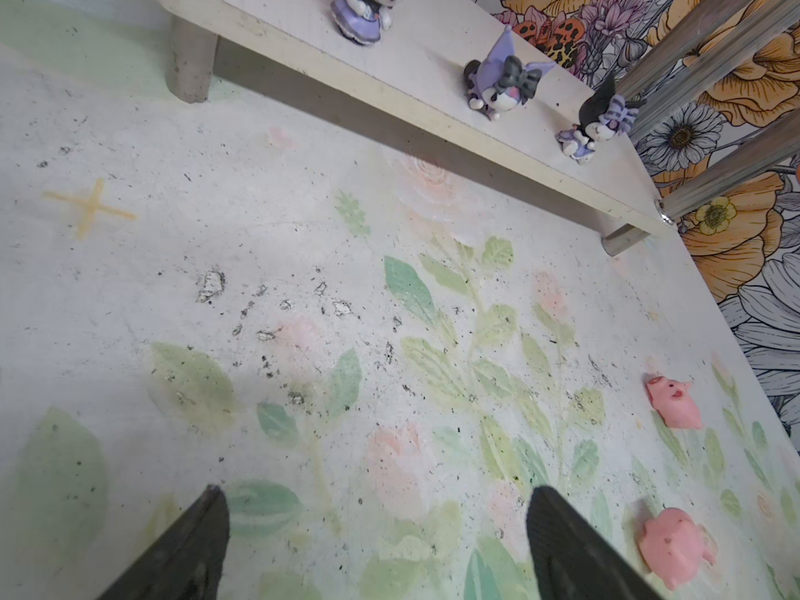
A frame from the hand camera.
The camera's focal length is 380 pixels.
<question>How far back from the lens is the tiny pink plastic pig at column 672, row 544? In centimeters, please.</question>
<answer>25</answer>
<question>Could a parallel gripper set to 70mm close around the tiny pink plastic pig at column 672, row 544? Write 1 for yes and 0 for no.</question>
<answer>1</answer>
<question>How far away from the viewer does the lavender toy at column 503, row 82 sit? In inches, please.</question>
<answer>9</answer>
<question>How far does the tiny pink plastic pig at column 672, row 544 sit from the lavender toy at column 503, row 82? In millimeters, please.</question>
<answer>300</answer>
